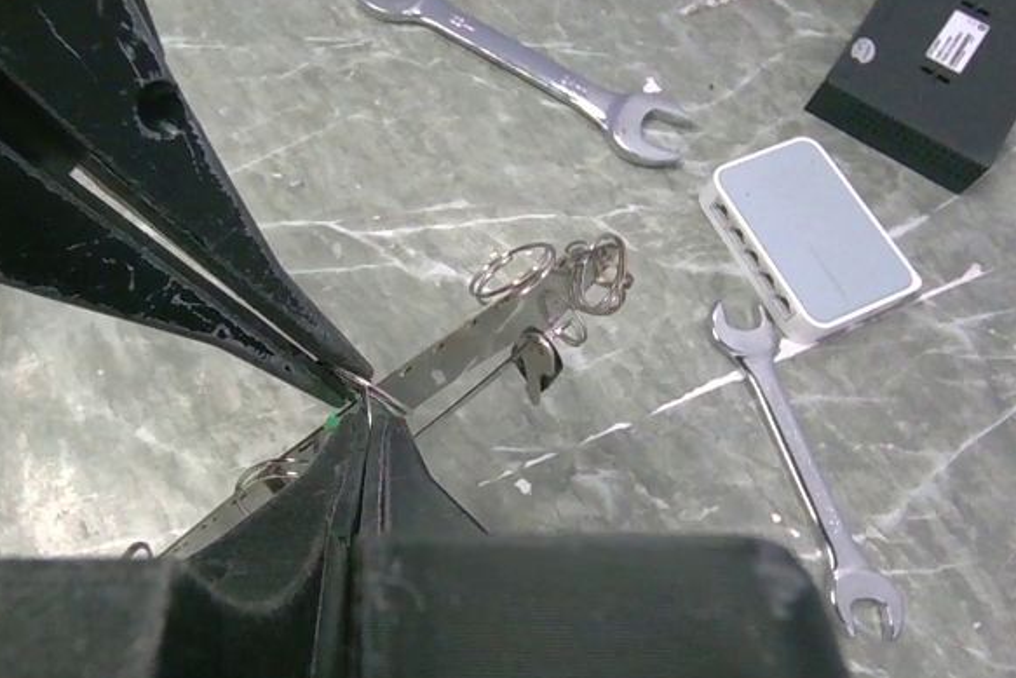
Query: Which lateral direction should the white multi-port box at (830, 272) be displaced in so that it is horizontally centred in the frame, the camera remaining stationary?
Result: Left
Query: The white multi-port box at (830, 272) stays put; if you carried the silver wrench at (616, 110) there, would you move it right or left across the image?
Result: Right
Query: Ignoring horizontal offset, is the white multi-port box at (830, 272) down or up from the silver wrench at (616, 110) in the frame?
Result: Down
Query: Assess: is the white multi-port box at (830, 272) too wide for a finger spread of 17 cm? Write 1 for yes and 0 for no.
Result: 0
